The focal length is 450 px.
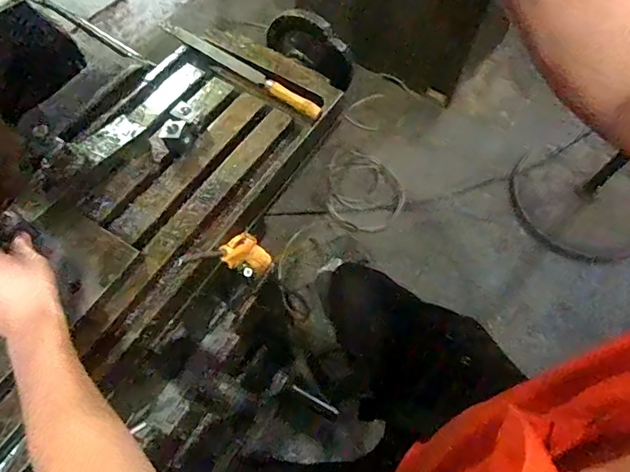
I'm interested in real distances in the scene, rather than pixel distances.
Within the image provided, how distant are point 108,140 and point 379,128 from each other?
129.9 cm

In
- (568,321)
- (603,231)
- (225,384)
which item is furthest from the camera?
(603,231)

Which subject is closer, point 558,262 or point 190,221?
point 190,221

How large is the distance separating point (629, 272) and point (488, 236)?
0.443m

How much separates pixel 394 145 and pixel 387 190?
7.61 inches

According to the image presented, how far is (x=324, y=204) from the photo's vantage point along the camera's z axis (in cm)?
153.0

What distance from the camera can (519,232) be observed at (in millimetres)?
1572

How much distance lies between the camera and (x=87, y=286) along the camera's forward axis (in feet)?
1.461

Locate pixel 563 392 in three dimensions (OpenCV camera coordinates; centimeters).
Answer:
(15.5, 9.8, 28.4)

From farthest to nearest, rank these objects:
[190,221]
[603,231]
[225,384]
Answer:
[603,231], [225,384], [190,221]

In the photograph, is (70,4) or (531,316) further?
(70,4)

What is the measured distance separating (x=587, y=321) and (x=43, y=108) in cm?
149.1

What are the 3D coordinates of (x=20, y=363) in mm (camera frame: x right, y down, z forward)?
(-231, 100, 347)

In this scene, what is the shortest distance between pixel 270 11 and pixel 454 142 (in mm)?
1312

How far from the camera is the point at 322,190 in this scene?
5.076ft

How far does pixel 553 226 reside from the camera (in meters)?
1.571

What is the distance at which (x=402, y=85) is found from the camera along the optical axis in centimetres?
180.3

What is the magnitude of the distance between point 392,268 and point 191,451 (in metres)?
0.982

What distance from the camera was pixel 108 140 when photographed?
505mm

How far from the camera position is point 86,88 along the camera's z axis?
565mm

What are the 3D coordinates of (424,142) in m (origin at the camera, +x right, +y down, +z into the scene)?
(0.410, -0.349, 1.687)

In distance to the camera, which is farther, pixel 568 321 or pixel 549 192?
pixel 549 192

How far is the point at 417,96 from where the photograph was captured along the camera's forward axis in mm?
1762
